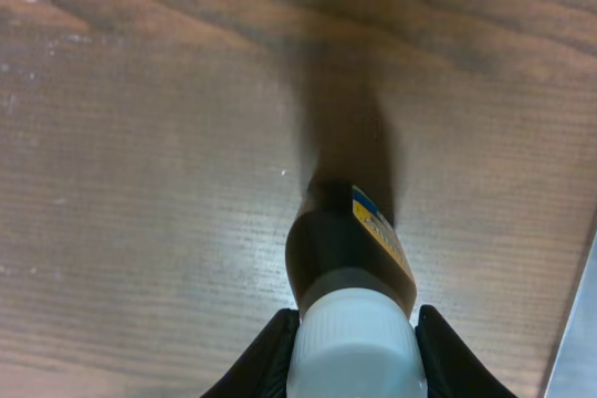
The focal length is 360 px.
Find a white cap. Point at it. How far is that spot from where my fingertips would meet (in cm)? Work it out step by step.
Where the fingertips would meet: at (343, 326), depth ≈ 9.5 cm
White cap: at (357, 360), depth ≈ 7.2 cm
Ahead = object depth - fingertip depth = 7.2 - 9.5 = -2.3 cm
Right of the fingertips ≈ 0.3 cm
Down from the fingertips ≈ -0.1 cm
Straight-line distance = √(ahead² + right² + down²) = √((-2.3)² + 0.3² + (-0.1)²) = 2.3 cm
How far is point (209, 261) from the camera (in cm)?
18.5
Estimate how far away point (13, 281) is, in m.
0.186
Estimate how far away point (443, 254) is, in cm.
18.6
